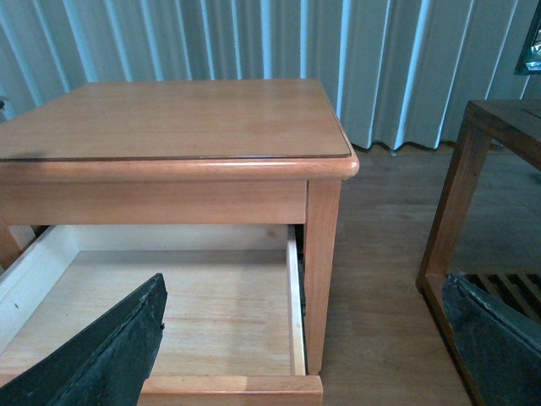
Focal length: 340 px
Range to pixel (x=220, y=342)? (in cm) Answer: 39.4 cm
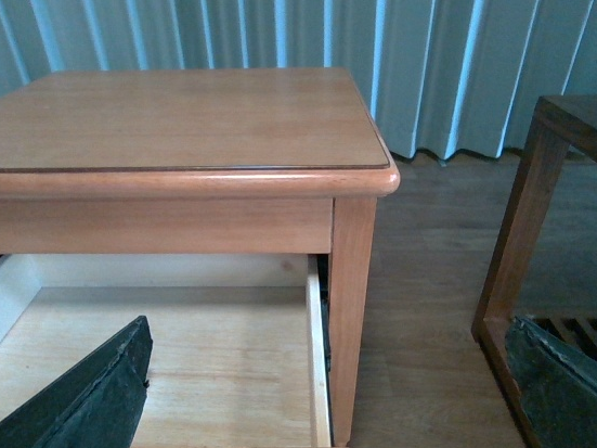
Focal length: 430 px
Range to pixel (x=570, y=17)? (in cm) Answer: 131.2 cm
